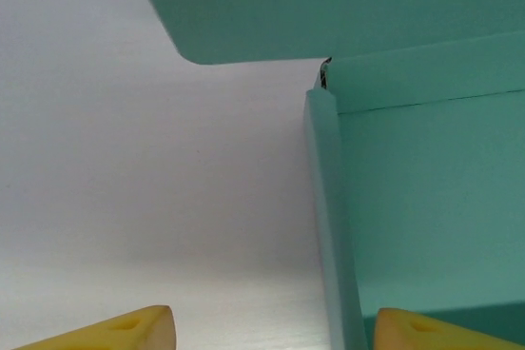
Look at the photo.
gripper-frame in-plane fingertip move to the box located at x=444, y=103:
62 mm to the right, 39 mm up
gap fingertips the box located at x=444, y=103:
104 mm
